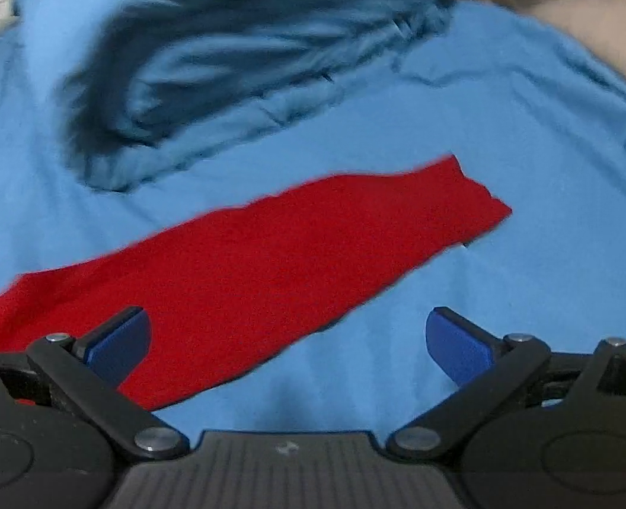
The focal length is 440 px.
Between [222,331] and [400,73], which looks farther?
[400,73]

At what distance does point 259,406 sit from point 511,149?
0.996ft

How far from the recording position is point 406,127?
40.5 cm

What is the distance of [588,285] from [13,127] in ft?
2.680

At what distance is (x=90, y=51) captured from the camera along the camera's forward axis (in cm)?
30.1

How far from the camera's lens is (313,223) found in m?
0.340

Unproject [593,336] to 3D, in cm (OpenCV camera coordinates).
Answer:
(18.6, 5.6, 25.1)

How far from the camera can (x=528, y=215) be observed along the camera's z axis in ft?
1.067

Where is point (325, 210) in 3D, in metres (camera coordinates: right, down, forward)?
(0.009, -0.034, 0.346)

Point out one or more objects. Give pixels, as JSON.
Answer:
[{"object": "sleeve", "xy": [340, 245]}]

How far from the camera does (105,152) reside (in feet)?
1.245

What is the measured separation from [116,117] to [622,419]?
1.336 feet

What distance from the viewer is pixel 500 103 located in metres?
0.410

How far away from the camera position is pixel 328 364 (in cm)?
27.4

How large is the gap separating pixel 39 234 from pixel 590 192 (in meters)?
0.526

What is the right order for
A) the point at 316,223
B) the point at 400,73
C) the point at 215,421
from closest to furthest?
the point at 215,421
the point at 316,223
the point at 400,73

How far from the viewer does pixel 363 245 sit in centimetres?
32.3

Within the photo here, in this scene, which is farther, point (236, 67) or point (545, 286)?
point (236, 67)
